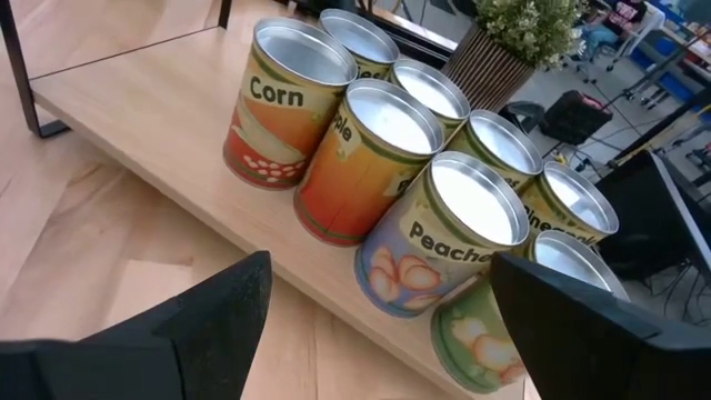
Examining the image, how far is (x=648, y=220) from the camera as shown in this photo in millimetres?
2041

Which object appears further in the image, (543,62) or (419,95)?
(543,62)

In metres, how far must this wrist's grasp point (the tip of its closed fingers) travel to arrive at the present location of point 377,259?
0.13

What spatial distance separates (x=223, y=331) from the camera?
0.07m

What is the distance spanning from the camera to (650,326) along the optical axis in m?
0.06

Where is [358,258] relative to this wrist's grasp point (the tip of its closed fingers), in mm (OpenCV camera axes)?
(-7, 21, 150)

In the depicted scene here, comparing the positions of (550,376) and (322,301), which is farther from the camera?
(322,301)

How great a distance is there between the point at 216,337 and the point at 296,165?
0.20 m

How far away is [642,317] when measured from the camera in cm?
6.6

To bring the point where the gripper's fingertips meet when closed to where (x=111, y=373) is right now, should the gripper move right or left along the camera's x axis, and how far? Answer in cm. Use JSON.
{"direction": "left", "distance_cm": 4.0}

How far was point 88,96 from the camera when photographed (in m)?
0.25

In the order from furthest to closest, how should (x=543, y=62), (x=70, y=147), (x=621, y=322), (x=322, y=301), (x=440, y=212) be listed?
(x=543, y=62), (x=70, y=147), (x=322, y=301), (x=440, y=212), (x=621, y=322)

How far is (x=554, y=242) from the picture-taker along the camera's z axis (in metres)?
0.21

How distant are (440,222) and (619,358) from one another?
12.9 cm

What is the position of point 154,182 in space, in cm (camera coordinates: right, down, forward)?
(-13.4, -1.4, 24.1)

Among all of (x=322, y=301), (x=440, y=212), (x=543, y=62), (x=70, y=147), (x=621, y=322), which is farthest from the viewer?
(x=543, y=62)

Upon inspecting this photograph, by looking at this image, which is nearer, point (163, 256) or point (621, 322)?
point (621, 322)

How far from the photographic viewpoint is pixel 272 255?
23.9cm

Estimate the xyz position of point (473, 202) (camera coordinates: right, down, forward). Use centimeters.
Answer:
(6.8, 0.0, 20.2)

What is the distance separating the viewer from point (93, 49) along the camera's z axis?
334 millimetres

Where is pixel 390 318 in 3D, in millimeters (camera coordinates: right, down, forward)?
(26, 80, 248)

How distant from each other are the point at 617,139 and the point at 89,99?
426.7 cm

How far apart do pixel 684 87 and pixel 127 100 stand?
5.16m

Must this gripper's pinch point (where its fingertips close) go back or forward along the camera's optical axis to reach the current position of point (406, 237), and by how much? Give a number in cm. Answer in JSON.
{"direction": "forward", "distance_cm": 10.3}

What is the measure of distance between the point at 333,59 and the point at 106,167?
0.19 meters

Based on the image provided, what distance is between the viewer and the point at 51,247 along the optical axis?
221 mm

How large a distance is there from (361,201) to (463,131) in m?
0.10
